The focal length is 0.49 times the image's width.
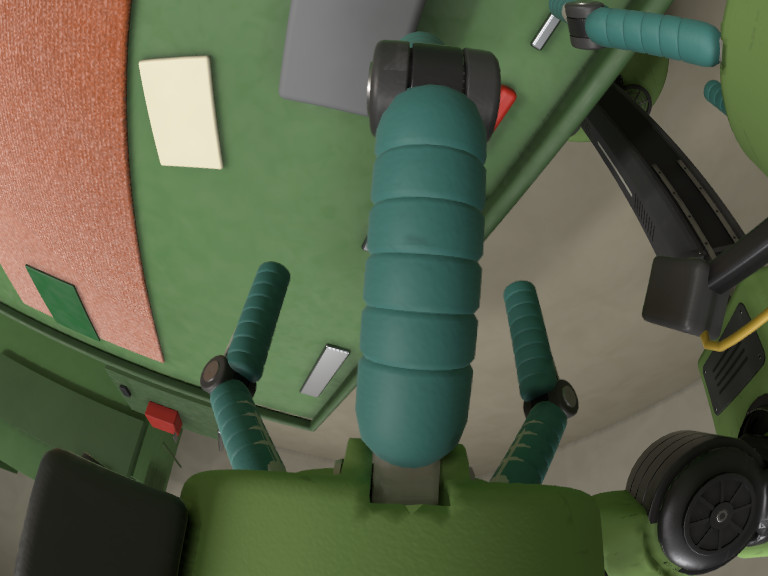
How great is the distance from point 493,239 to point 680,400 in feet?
9.050

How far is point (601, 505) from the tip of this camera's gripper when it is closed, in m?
0.228

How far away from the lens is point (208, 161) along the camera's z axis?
1.281ft

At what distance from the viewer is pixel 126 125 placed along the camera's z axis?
0.351m

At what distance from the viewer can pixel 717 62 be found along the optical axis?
0.062 meters

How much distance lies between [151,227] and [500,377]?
2498mm

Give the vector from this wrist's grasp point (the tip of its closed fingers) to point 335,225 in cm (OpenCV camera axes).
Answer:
(-6.7, -5.5, 33.7)

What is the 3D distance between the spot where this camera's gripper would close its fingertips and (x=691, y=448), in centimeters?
22.4

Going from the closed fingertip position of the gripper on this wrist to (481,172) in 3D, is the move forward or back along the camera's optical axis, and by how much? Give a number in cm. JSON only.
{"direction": "back", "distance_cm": 8.8}

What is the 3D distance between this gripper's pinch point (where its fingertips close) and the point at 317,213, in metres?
0.343

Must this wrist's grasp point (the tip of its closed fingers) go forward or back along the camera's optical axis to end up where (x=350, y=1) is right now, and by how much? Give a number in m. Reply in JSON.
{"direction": "forward", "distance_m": 0.093}

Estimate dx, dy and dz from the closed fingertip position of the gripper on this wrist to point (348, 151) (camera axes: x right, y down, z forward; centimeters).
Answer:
(-4.4, -12.1, 25.3)

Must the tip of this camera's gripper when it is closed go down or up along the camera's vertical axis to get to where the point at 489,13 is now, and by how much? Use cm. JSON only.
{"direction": "up", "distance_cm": 21.1}

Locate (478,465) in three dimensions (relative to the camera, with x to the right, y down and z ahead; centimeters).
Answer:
(128.0, 240.4, 465.6)

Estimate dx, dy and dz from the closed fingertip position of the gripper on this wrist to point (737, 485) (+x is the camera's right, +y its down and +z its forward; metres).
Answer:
(0.205, 0.141, 0.005)

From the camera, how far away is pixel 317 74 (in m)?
0.271

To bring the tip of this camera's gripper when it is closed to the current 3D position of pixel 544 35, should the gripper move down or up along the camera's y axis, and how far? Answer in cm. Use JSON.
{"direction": "up", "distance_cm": 19.4}

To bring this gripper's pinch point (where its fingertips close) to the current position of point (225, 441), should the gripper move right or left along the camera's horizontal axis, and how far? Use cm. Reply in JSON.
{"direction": "left", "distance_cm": 5.2}

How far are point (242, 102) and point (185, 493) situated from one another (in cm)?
38.6

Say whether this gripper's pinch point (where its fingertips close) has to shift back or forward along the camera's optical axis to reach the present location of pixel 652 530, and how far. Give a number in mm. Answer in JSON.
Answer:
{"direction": "forward", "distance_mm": 30}
